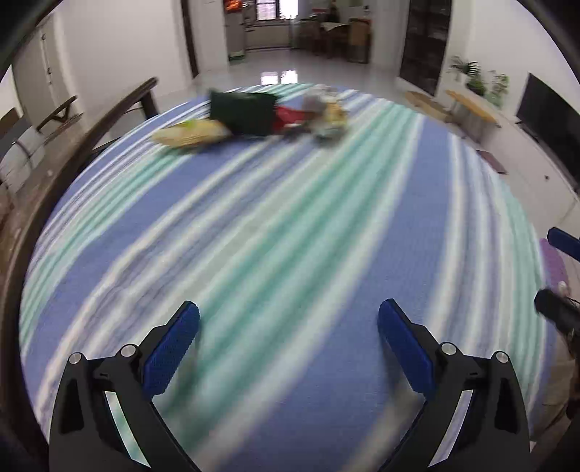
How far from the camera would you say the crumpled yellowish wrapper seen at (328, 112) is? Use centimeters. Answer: That's 20.4 centimeters.
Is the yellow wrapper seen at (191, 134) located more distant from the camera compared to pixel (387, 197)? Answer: Yes.
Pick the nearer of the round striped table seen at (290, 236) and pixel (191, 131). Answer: The round striped table seen at (290, 236), it seems.
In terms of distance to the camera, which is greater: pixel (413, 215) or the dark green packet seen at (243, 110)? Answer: Probably the dark green packet seen at (243, 110).
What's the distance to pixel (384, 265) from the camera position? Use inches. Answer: Roughly 5.4 inches from the viewpoint.
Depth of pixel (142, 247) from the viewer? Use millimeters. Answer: I'd estimate 149 millimeters.
